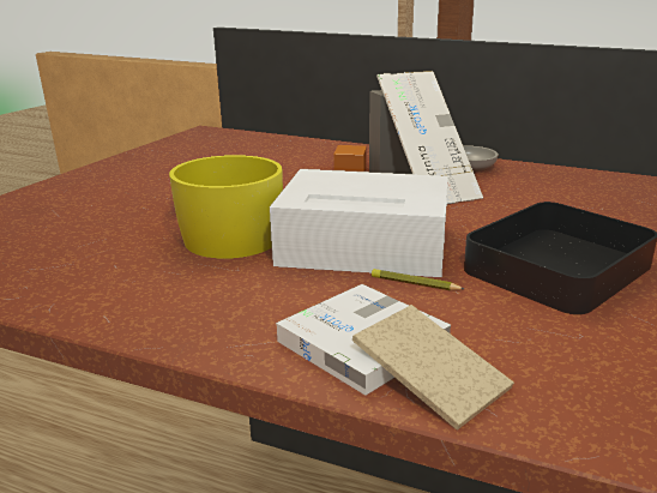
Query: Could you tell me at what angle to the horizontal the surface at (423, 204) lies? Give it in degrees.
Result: About 0°
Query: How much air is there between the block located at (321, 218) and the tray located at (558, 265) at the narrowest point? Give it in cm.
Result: About 2 centimeters
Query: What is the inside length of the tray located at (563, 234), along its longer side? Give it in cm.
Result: About 16 centimeters
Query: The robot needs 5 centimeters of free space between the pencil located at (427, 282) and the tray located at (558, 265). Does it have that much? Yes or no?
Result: No
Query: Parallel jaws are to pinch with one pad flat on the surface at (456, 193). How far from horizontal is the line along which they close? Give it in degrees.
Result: About 46°
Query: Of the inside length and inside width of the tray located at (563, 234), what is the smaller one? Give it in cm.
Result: About 14 centimeters
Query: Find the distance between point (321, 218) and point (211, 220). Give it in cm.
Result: About 12 centimeters
